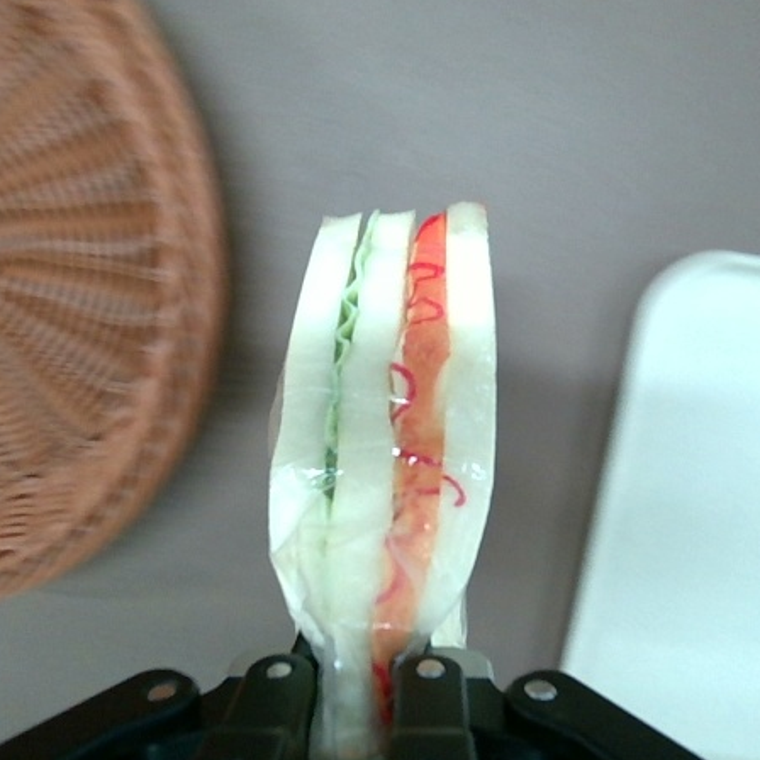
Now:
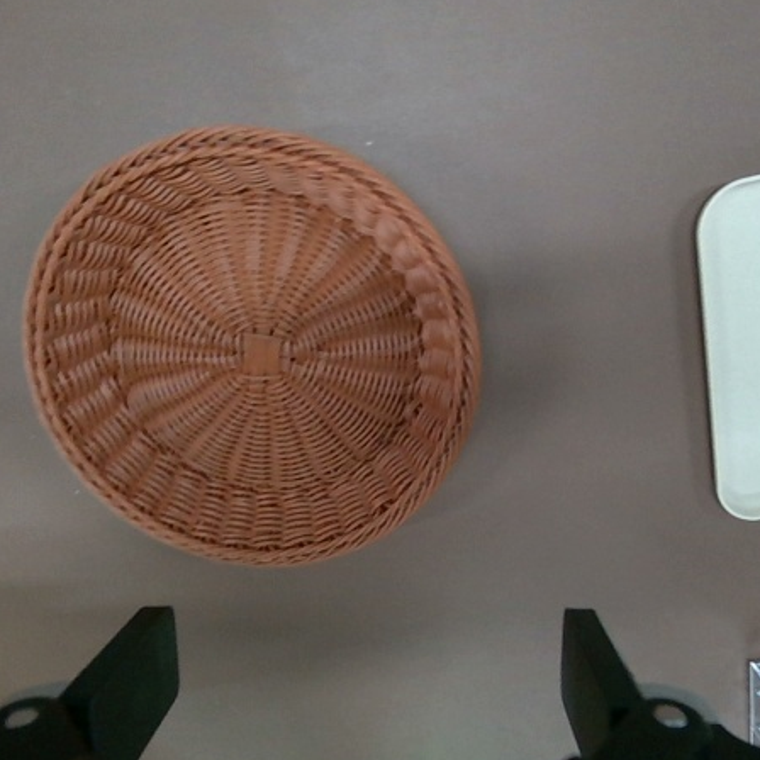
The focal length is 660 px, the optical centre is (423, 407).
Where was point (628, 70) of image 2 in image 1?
[624, 28]
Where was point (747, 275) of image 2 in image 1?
[703, 415]
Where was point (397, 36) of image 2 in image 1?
out of view
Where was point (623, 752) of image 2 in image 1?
on the gripper
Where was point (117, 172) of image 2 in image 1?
out of view
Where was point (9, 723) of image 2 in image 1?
on the gripper
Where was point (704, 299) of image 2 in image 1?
[628, 426]
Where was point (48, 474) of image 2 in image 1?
out of view
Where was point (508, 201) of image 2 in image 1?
[378, 159]
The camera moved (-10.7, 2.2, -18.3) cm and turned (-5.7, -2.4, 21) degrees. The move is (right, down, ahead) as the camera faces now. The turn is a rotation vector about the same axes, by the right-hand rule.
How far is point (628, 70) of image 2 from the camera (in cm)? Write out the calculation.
In image 1: (624, 28)
Lens distortion: small
With the camera's turn undone = (624, 28) rotated by (5.7, 2.4, -21) degrees = (495, -126)
Shift in y = -126 - 70 = -196 px
Pixels from centre = -126 - 407 = -533 px
Depth = (focal length × move down - pixels from centre × move ahead) / shift = (660 × 2.2 - (-533) × (-18.3)) / (-196) = (1452 - 9753.9) / (-196) = -8301.9 / (-196) = 42.4 cm
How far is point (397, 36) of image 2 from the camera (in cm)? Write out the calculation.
In image 1: out of view, so can't triangulate
Depth by eye ≈ 41.4 cm
